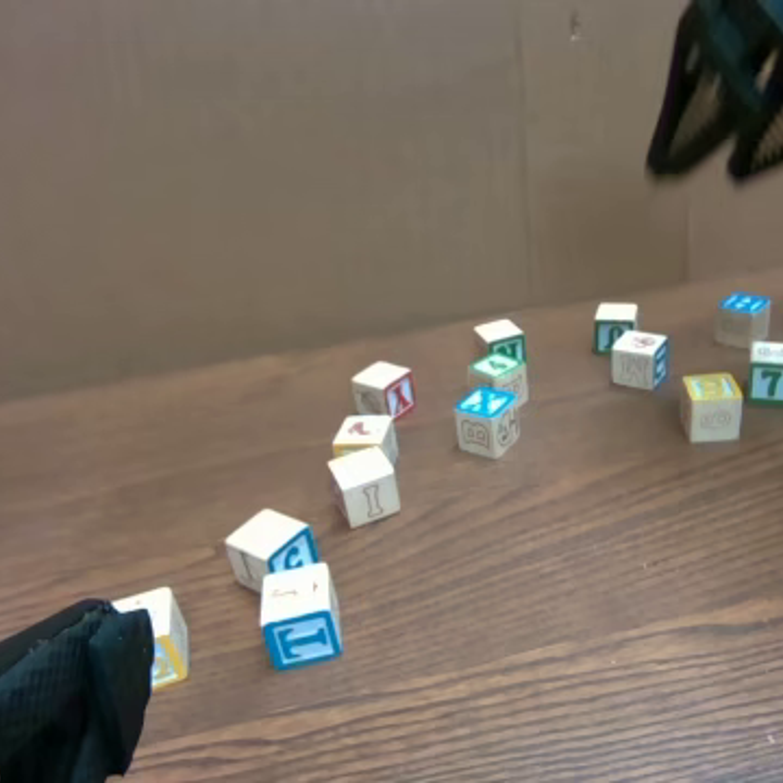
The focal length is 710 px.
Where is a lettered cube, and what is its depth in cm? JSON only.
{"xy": [303, 640], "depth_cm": 30.5}
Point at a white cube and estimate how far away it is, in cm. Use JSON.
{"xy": [366, 479], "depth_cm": 38.4}
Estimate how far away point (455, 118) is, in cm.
56.9
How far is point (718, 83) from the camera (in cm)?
33.3
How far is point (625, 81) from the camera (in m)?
0.576
